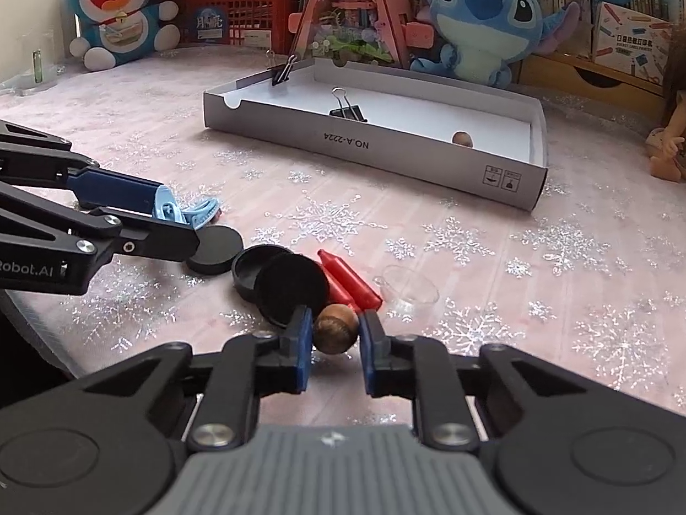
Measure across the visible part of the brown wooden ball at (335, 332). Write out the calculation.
Actual size ≈ 1.8 cm
Opposite edges: (335, 304), (335, 354)
Apparent size = 354 − 304 = 50 px
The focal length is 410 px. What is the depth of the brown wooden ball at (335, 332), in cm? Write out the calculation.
Distance from the camera = focal length × actual size / apparent size = 410 × 1.8 / 50 = 14.8 cm
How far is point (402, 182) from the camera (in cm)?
30.1
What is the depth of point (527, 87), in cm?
51.3
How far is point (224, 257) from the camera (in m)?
0.206
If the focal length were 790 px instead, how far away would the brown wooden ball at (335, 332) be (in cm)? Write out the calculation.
Distance from the camera = focal length × actual size / apparent size = 790 × 1.8 / 50 = 28.4 cm
